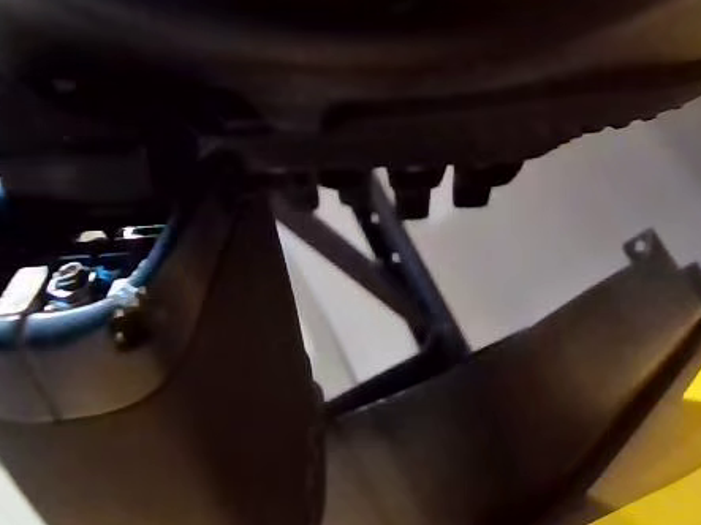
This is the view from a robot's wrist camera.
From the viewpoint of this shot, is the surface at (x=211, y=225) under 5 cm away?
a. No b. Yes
a.
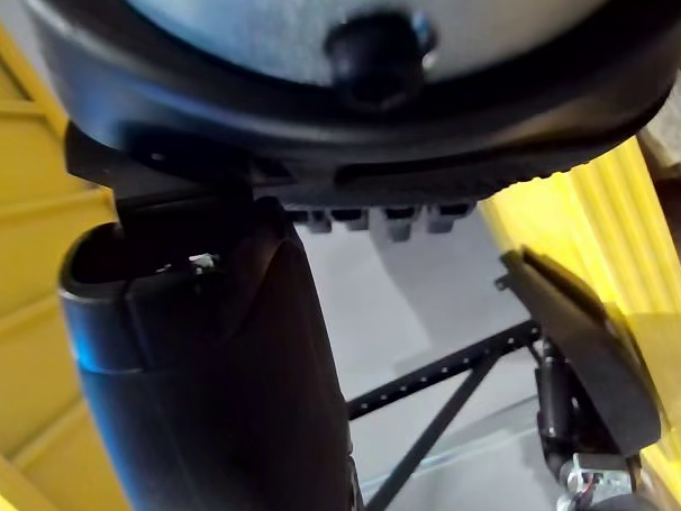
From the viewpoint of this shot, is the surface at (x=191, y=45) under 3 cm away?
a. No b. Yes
a.
